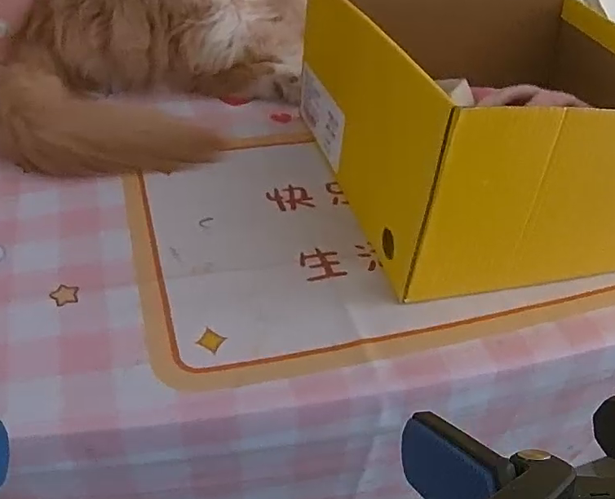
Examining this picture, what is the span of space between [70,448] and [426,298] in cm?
19.8

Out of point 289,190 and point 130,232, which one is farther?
point 289,190

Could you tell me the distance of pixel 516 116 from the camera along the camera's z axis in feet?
0.854

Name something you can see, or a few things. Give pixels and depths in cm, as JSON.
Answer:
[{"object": "yellow cardboard box", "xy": [555, 191], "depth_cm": 30.0}, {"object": "fluffy orange cat", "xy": [173, 36], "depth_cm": 46.1}]

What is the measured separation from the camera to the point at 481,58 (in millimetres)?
478

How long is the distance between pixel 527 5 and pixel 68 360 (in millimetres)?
436

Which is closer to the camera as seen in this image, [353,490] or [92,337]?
[92,337]

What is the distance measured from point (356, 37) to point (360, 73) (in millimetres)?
22

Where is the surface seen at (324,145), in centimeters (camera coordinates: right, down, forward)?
(1.3, -7.3, 42.6)

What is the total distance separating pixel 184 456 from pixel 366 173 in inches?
7.44

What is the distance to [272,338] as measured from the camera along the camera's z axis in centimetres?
29.7

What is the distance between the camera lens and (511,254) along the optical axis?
32.2 centimetres

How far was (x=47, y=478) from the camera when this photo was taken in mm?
250

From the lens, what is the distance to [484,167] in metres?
0.275

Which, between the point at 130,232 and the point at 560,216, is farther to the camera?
the point at 130,232

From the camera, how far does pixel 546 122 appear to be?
268 mm

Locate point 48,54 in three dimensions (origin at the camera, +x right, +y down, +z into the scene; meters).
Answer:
(-0.208, -0.164, 0.450)

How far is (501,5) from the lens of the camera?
1.478ft
